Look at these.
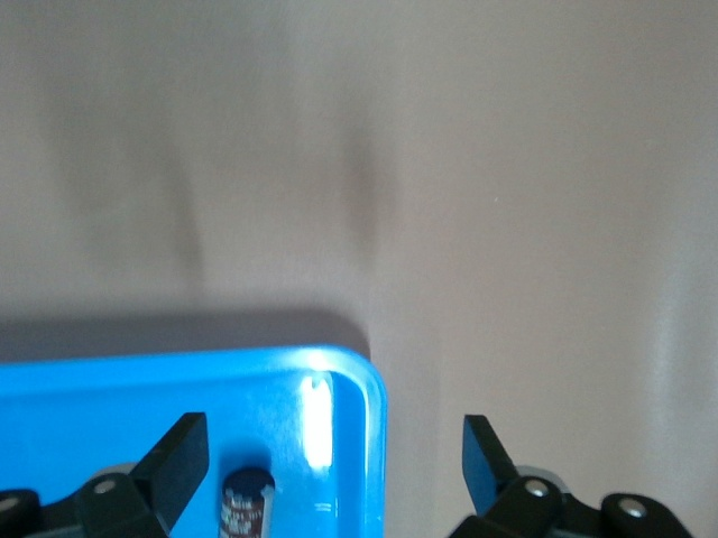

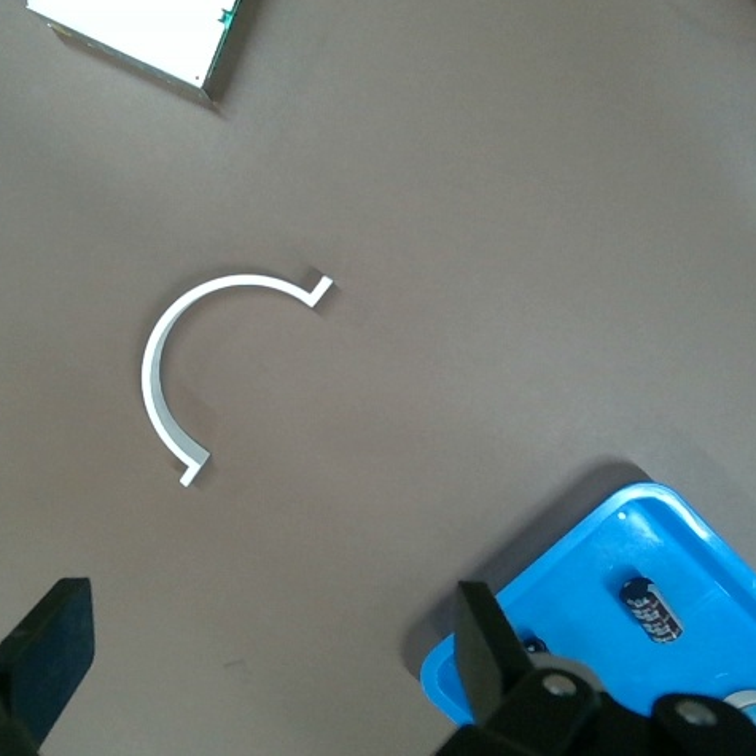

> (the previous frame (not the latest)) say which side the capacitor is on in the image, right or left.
Left
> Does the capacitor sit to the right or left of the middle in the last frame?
Right
